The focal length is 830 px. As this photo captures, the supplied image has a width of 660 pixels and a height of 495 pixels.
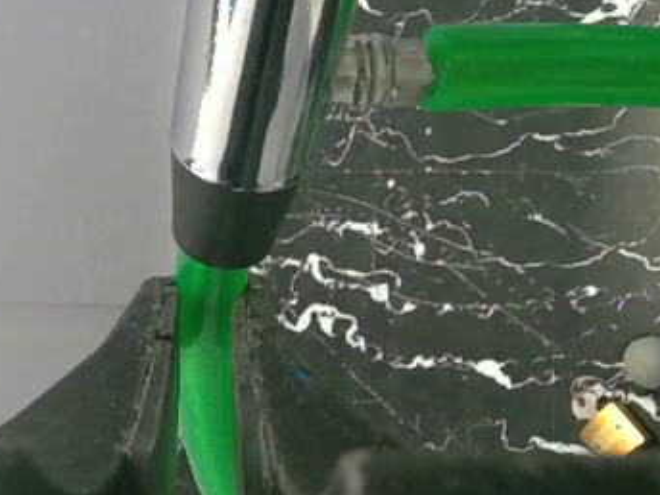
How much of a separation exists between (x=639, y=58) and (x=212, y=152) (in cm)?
6.2

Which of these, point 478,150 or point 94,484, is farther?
point 478,150

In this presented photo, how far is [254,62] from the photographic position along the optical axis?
101 mm

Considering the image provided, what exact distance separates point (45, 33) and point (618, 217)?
0.503 metres

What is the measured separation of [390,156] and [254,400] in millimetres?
536

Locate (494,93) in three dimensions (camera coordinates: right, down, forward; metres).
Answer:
(0.023, -0.022, 0.120)

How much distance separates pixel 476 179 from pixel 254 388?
0.481 metres

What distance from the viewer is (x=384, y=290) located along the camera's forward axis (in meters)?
0.618

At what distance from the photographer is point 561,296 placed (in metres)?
0.512

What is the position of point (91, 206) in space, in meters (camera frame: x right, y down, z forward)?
(-0.224, -0.039, 0.755)

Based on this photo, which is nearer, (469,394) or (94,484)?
(94,484)

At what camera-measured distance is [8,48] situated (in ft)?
2.264

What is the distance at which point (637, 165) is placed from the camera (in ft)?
1.577

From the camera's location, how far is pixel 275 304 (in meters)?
0.707

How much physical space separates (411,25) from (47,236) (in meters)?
0.370

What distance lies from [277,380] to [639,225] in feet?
1.381

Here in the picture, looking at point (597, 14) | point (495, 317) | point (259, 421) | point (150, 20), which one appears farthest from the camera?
point (150, 20)

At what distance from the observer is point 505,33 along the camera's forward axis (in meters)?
0.120

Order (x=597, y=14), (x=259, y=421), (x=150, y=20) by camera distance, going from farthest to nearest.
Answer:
1. (x=150, y=20)
2. (x=597, y=14)
3. (x=259, y=421)

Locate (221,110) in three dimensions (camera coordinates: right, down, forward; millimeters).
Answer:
(-14, -18, 106)

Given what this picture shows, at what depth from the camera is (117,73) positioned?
764 mm

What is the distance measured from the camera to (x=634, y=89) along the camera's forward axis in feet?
0.409

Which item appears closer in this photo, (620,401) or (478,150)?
(620,401)
